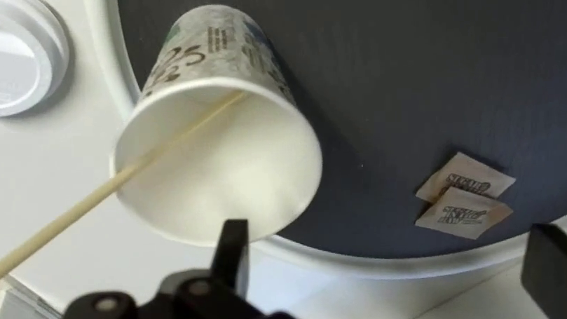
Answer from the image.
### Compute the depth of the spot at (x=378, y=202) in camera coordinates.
About 15.7 inches

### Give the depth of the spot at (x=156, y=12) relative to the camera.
About 11.4 inches

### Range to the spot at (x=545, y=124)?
About 14.6 inches

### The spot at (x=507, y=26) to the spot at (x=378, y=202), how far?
About 6.0 inches

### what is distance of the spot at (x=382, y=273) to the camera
About 17.3 inches

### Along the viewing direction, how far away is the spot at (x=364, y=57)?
About 12.7 inches

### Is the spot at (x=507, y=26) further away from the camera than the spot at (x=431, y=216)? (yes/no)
No

